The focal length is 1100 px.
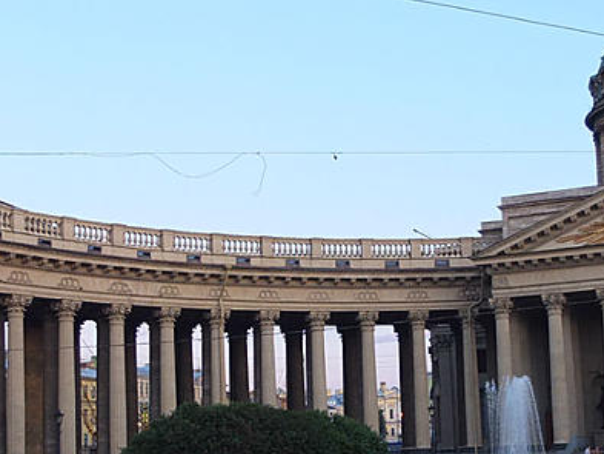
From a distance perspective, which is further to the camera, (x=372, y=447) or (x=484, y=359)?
(x=484, y=359)

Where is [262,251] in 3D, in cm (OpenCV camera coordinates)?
(-222, 141, 6172)

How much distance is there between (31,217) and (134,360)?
18290 mm

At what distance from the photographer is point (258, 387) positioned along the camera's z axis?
198 feet

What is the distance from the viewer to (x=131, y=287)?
5656cm

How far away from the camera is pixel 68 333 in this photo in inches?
2109

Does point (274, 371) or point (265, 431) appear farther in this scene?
point (274, 371)

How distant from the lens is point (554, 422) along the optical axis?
58675 mm

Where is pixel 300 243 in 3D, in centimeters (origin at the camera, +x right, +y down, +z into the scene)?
(-7, 100, 6311)

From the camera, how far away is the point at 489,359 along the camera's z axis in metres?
68.2

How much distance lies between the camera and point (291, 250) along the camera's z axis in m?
62.7

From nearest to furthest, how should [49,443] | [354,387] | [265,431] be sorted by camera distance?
[265,431]
[49,443]
[354,387]

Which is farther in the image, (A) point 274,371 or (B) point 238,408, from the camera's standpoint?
(A) point 274,371

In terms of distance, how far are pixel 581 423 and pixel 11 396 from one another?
30.2 metres

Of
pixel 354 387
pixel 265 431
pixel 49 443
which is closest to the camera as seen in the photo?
pixel 265 431

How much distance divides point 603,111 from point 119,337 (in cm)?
3561

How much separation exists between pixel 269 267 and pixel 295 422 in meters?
16.7

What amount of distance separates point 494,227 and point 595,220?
45.6 ft

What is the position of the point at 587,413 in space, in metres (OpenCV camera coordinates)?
(16.35, 10.62, 61.64)

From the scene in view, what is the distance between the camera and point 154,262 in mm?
56429

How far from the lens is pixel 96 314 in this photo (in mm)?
57542

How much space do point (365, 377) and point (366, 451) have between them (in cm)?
1532

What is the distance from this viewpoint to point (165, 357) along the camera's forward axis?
5683cm
